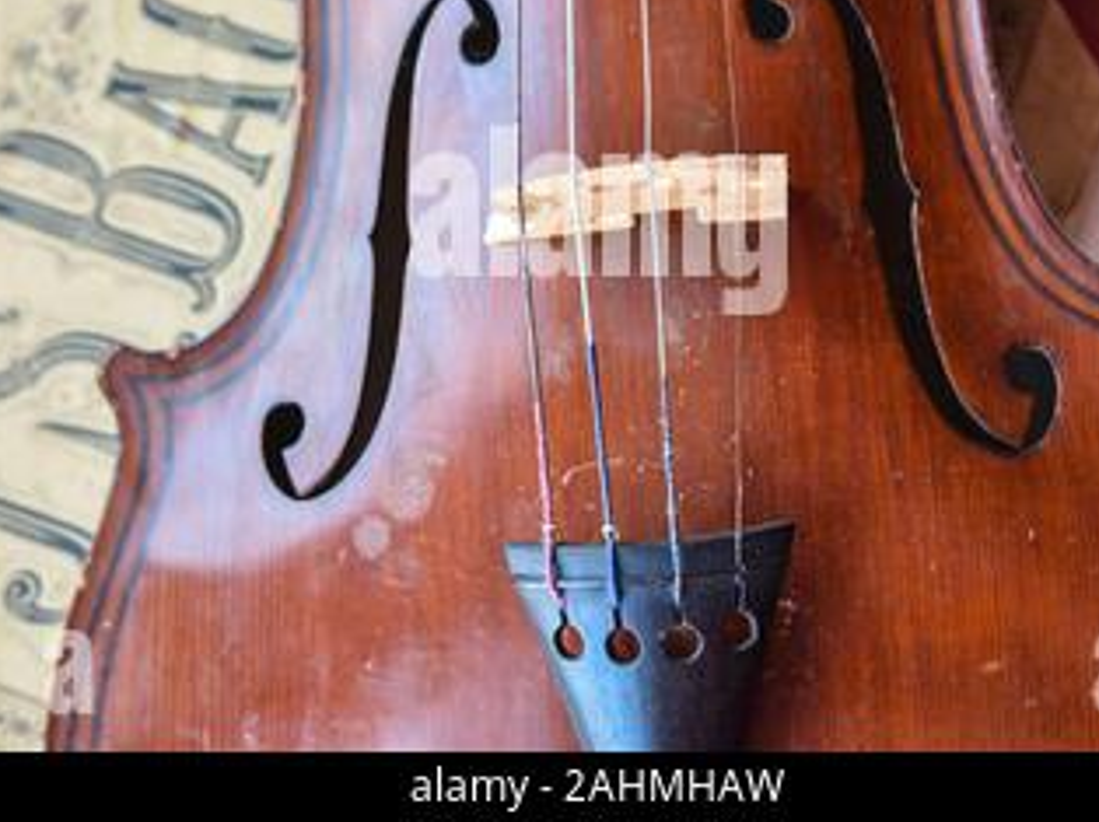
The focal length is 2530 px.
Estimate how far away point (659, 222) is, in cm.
34.9
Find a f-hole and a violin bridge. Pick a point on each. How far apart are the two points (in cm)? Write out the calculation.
F-hole: pixel (383, 257), depth ≈ 36.1 cm
Violin bridge: pixel (645, 197), depth ≈ 34.6 cm
Difference in the image plane ≈ 3.8 cm
Depth difference = 36.1 − 34.6 = 1.5 cm
Total distance = √(difference in the image plane² + depth difference²) = √(3.8² + 1.5²) = 4.1 cm
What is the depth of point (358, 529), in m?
0.351
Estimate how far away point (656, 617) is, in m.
0.330
